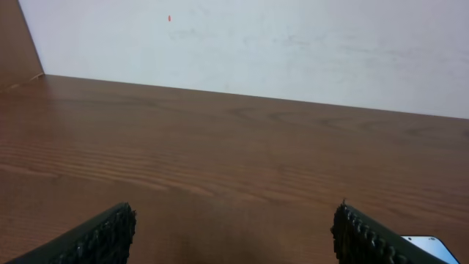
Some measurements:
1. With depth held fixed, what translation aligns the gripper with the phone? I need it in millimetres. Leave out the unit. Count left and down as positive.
-230, 169
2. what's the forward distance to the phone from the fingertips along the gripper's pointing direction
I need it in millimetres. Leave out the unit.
122
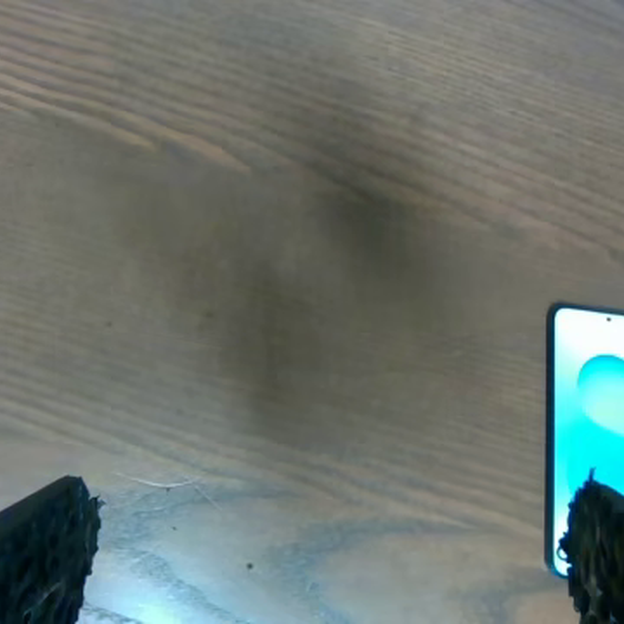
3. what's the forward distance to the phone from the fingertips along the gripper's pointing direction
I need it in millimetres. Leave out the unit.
201
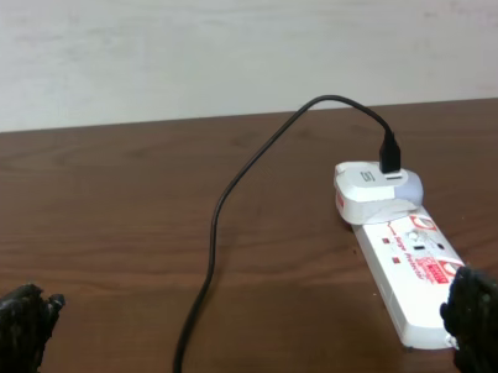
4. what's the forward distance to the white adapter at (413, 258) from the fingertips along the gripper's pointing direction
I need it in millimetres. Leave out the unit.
178
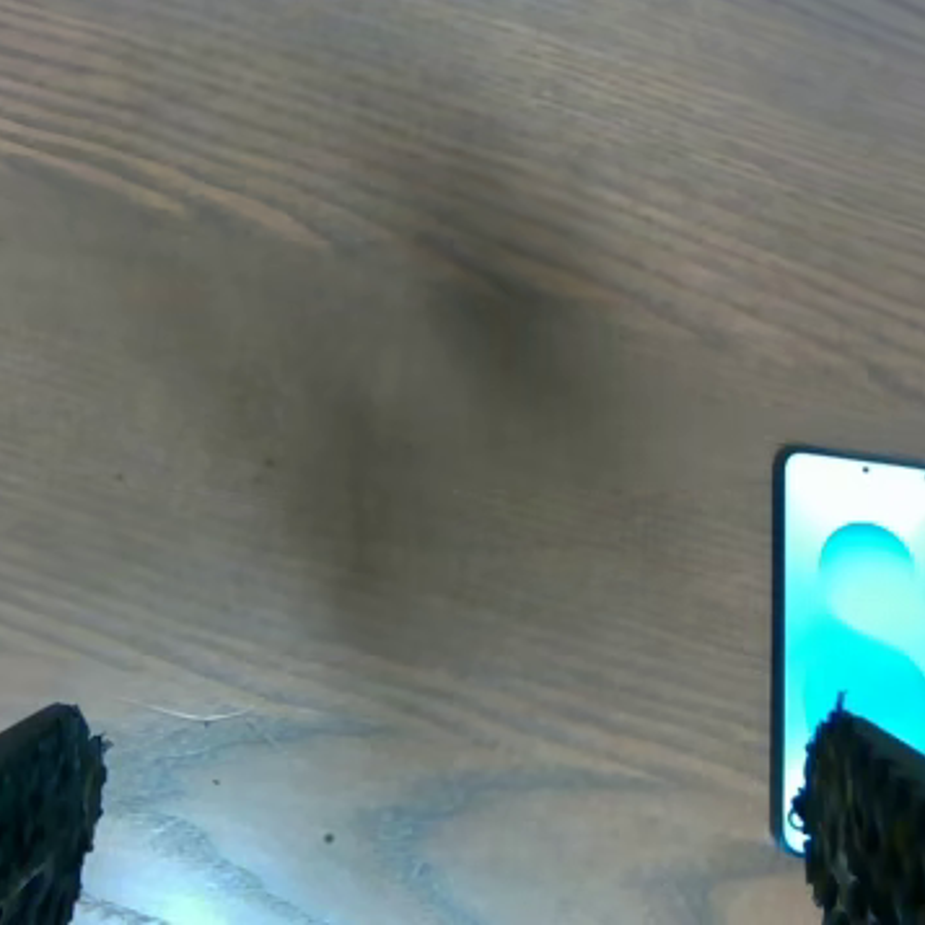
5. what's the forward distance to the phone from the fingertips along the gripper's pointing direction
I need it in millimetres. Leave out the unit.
204
